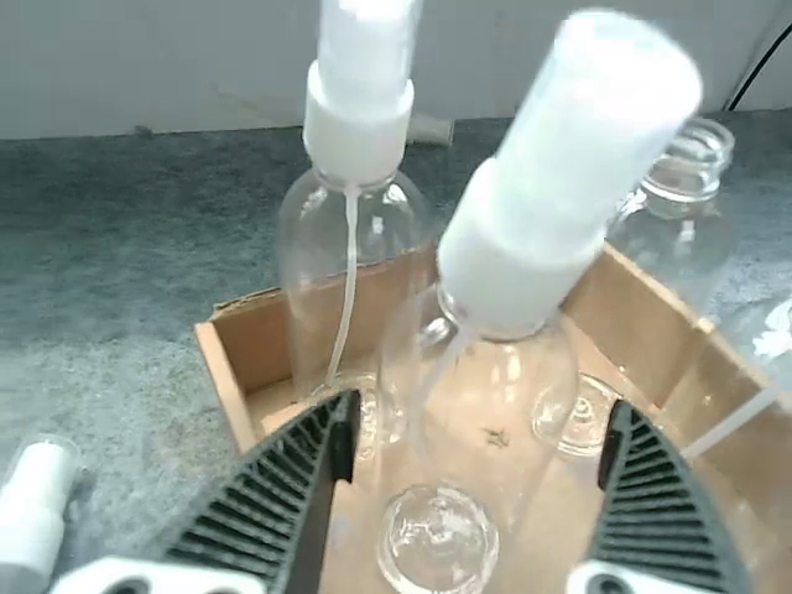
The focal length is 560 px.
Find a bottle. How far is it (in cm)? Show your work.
Position in the image: (355, 222)
Opposite edges: (282, 206), (427, 206)
Size in pixels = 427 - 282 = 145 px
Real size ≈ 3.7 cm
Distance = focal length × real size / size in pixels = 560 × 3.7 / 145 = 14.3 cm
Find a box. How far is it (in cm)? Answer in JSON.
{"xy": [636, 337], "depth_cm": 19.2}
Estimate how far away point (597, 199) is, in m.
0.07
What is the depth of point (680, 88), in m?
0.06
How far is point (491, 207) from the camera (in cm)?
7.8
